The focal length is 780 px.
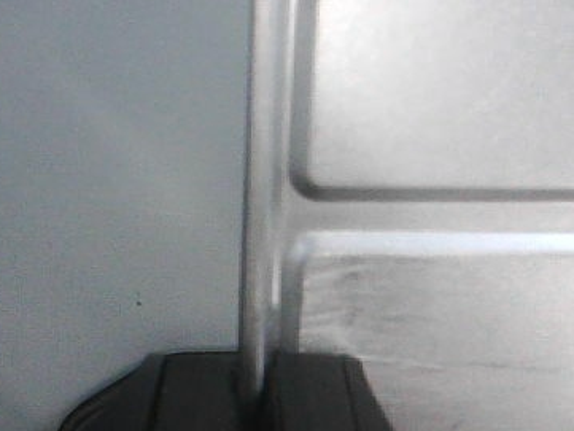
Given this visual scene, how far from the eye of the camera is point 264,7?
0.105m

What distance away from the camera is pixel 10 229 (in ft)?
2.979

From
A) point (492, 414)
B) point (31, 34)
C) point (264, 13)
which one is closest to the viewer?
point (264, 13)

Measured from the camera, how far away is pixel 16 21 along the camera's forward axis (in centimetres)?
89.9

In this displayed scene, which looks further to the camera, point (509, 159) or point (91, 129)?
point (91, 129)

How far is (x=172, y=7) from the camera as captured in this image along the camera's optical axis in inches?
36.33

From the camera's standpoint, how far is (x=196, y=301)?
96.4 cm

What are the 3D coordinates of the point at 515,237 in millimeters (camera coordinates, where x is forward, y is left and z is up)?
(120, -34, -3)

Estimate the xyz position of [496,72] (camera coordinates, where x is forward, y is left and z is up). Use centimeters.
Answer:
(11.3, -2.9, 2.0)

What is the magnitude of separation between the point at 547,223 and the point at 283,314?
0.042 metres

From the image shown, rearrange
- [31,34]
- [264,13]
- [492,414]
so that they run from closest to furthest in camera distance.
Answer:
1. [264,13]
2. [492,414]
3. [31,34]

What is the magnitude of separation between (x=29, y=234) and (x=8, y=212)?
35 millimetres

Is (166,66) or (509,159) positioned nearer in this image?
(509,159)

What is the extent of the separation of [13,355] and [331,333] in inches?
35.11

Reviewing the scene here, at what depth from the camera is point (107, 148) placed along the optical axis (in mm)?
917

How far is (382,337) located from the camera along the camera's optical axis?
12.1 centimetres

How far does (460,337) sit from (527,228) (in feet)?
0.072

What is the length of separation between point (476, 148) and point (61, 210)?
85.1 centimetres

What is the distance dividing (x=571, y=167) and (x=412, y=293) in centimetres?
2.9

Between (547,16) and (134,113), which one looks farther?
(134,113)

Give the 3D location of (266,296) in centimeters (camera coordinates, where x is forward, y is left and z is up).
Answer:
(10.9, 0.3, -1.1)

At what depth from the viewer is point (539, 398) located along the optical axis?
5.54 inches

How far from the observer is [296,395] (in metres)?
0.096
